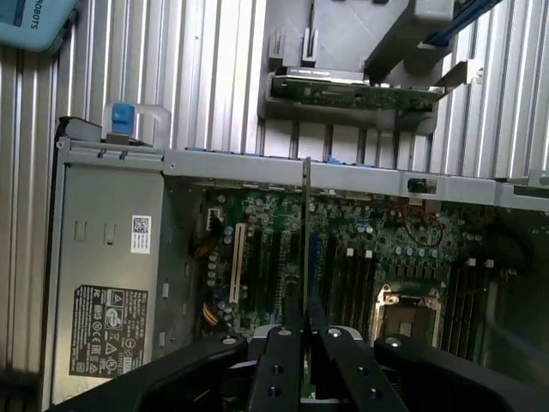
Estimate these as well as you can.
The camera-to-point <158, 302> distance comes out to 9.5 inches.
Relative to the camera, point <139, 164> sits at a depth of 8.7 inches.
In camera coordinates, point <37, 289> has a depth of 15.3 inches.
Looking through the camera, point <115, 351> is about 9.1 inches away.
